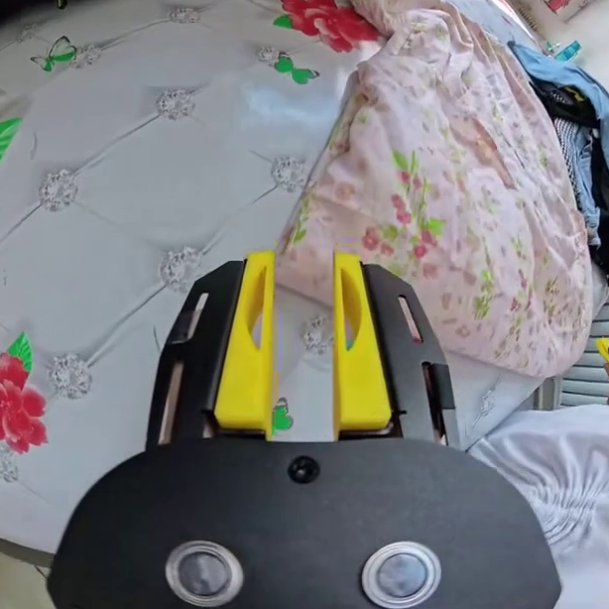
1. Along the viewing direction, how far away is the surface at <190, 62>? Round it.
about 0.17 meters
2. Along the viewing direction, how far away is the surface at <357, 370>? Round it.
about 0.08 meters
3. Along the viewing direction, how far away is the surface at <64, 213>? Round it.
about 0.15 meters
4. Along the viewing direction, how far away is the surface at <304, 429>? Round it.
about 0.21 meters
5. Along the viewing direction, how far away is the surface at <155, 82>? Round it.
about 0.16 meters
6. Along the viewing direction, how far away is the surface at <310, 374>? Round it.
about 0.21 meters
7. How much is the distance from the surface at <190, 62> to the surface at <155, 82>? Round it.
about 0.04 meters
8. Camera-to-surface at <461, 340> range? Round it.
about 0.25 meters
